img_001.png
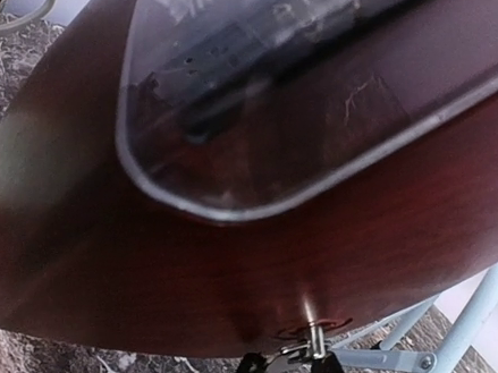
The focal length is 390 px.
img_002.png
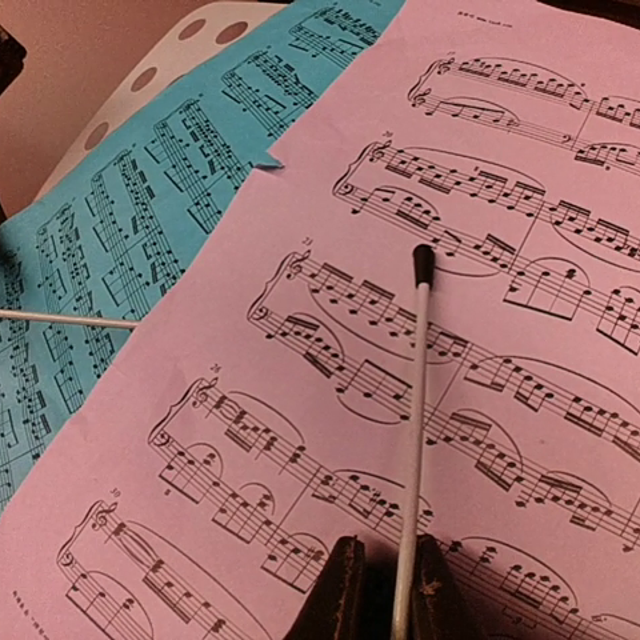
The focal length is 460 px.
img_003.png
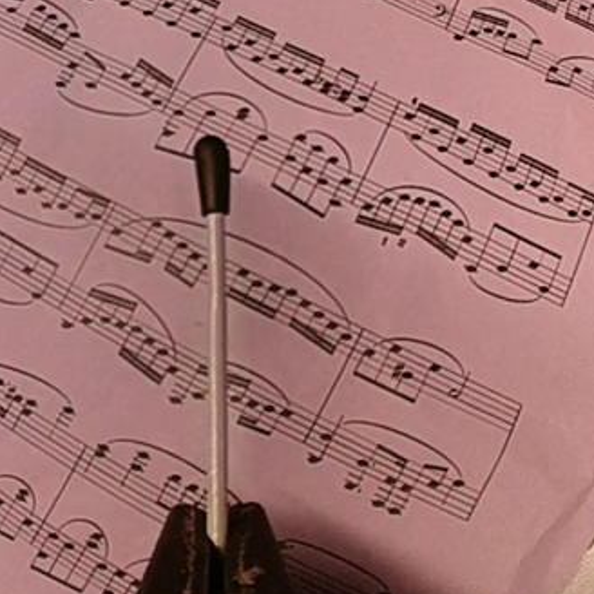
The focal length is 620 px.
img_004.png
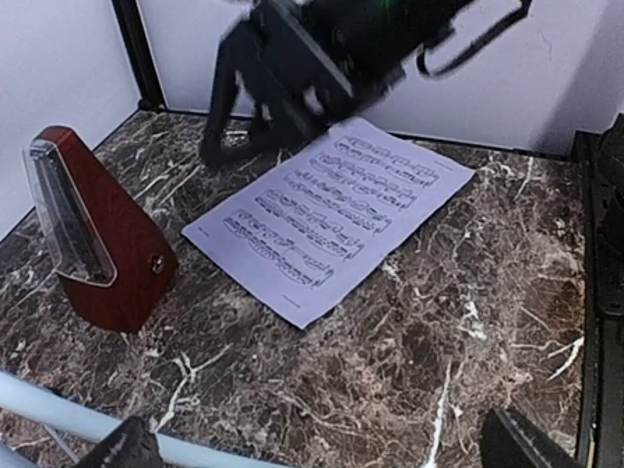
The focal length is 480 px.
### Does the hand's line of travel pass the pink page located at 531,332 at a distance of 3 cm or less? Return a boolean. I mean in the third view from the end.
false

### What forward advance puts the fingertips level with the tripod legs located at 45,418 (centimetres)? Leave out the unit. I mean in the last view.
3.6

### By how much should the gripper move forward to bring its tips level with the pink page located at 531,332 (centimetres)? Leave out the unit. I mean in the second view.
3.3

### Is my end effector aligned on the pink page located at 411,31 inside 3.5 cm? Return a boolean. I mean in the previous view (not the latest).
false

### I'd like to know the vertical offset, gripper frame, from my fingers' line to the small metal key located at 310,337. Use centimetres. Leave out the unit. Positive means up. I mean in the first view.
1.6

